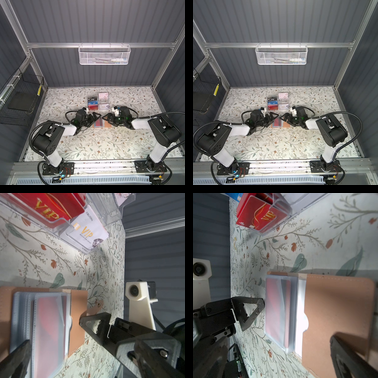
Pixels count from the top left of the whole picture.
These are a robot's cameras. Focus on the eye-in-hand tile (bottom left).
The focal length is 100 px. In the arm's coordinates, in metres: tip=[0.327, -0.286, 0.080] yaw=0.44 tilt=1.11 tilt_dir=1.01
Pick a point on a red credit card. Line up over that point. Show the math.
Red credit card: pixel (49, 320)
Spot straight below the gripper: (46, 335)
Gap right in the image: about 0.005 m
Gap up in the image: about 0.014 m
Image right, in the arm's axes = (cos(yaw), sin(yaw)) = (cos(0.44), sin(0.44)) = (0.905, 0.426)
Image up, in the arm's axes = (-sin(yaw), cos(yaw)) = (-0.426, 0.905)
Move = gap right * image right + gap up * image up = 0.005 * (0.905, 0.426) + 0.014 * (-0.426, 0.905) = (-0.001, 0.015) m
Goal = tip + move = (0.327, -0.286) + (-0.001, 0.015) = (0.326, -0.271) m
Distance to move = sqrt((-0.001)^2 + 0.015^2) = 0.015 m
Lined up to begin with (within 0.02 m)? 0.015 < 0.02, so yes
